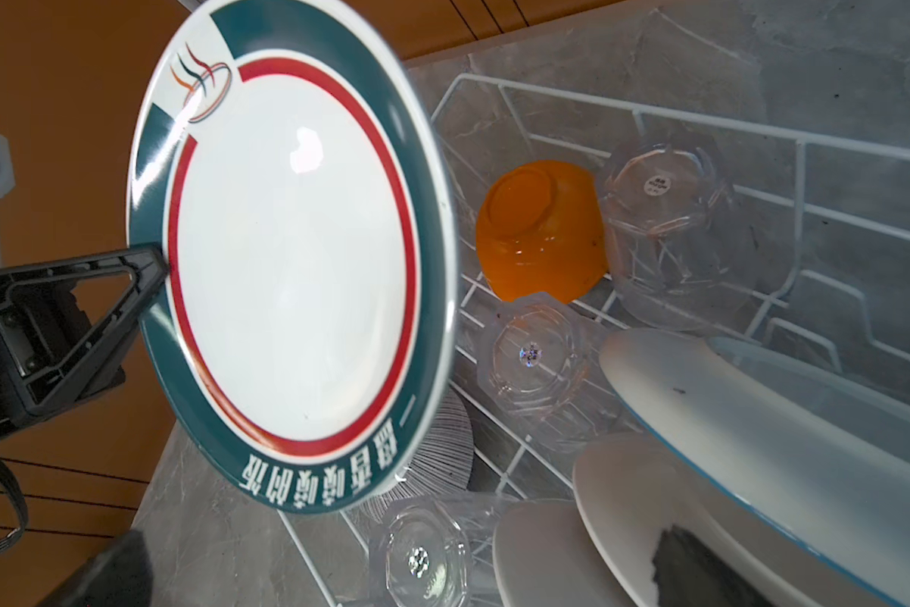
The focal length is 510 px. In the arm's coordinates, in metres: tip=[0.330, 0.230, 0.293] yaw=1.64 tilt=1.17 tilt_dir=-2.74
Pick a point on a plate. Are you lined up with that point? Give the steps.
Plate: at (285, 181)
Going straight down, the gripper lands at: (618, 585)
Offset right in the picture ≈ -0.057 m
Offset up in the picture ≈ 0.121 m
Picture right, in the arm's axes = (cos(yaw), sin(yaw)) = (cos(1.64), sin(1.64)) = (-0.069, 0.998)
Picture up, in the arm's axes = (-sin(yaw), cos(yaw)) = (-0.998, -0.069)
Move = offset right · picture right + offset up · picture up = -0.057 · (-0.069, 0.998) + 0.121 · (-0.998, -0.069) = (-0.117, -0.065) m
New position = tip + move = (0.330, 0.230) + (-0.117, -0.065) = (0.213, 0.165) m
Length of the move = √((-0.117)² + (-0.065)²) = 0.134 m
Lined up (within 0.02 m)? 0.134 ≥ 0.02, so no
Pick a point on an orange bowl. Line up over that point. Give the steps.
Orange bowl: at (537, 232)
Going straight down, the gripper lands at: (618, 585)
Offset right in the picture ≈ -0.033 m
Offset up in the picture ≈ 0.204 m
Picture right, in the arm's axes = (cos(yaw), sin(yaw)) = (cos(1.64), sin(1.64)) = (-0.069, 0.998)
Picture up, in the arm's axes = (-sin(yaw), cos(yaw)) = (-0.998, -0.069)
Move = offset right · picture right + offset up · picture up = -0.033 · (-0.069, 0.998) + 0.204 · (-0.998, -0.069) = (-0.201, -0.047) m
New position = tip + move = (0.330, 0.230) + (-0.201, -0.047) = (0.129, 0.183) m
Length of the move = √((-0.201)² + (-0.047)²) = 0.206 m
Lined up before moving (within 0.02 m)? 0.206 ≥ 0.02, so no
